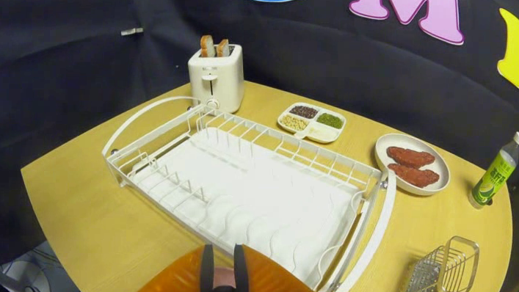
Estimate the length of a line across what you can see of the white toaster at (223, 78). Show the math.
Actual size ~ 12.7 cm
Edges: (190, 81), (243, 77)
Size in pixels = sqrt((243 - 190)**2 + (81 - 77)**2) = 53 px
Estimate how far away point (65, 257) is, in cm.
28.2
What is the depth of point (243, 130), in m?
0.56
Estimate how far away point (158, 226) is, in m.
0.34
